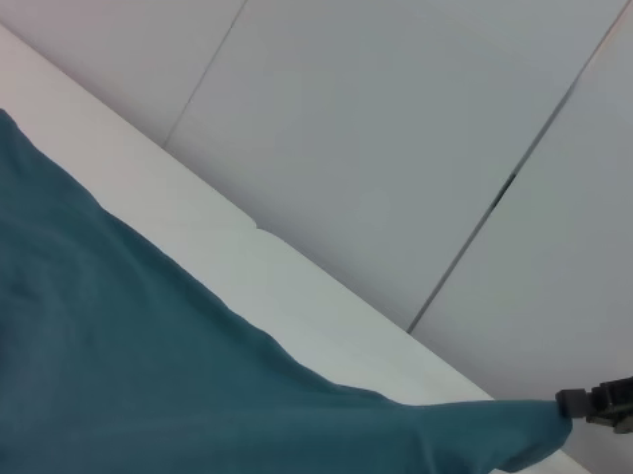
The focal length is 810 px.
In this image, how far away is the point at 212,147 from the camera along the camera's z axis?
1.004 metres

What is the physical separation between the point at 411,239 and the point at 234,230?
0.649 feet

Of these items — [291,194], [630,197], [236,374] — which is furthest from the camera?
[291,194]

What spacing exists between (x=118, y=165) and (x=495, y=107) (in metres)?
0.396

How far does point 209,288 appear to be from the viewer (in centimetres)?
66.0

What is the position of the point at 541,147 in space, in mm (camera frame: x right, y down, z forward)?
(235, -94, 847)

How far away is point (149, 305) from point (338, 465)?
0.167 meters

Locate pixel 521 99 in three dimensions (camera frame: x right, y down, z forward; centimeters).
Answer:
(21.6, -14.5, 85.4)

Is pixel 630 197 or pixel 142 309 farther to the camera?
pixel 630 197

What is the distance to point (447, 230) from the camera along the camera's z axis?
2.911ft

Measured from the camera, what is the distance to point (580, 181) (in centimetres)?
83.2

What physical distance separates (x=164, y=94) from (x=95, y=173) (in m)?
0.292

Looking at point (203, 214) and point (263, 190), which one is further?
point (263, 190)

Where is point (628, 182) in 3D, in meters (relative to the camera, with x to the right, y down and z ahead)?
(0.314, -0.055, 0.814)

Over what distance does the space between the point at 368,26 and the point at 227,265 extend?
35.2 centimetres

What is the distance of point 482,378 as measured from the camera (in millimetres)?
872

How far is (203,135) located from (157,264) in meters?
0.424

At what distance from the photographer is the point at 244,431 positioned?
1.464 feet

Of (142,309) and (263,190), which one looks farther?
(263,190)

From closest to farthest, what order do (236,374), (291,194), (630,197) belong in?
1. (236,374)
2. (630,197)
3. (291,194)

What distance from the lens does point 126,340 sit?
0.485 metres

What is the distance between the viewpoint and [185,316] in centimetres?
56.4

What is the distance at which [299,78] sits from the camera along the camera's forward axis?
3.138 ft
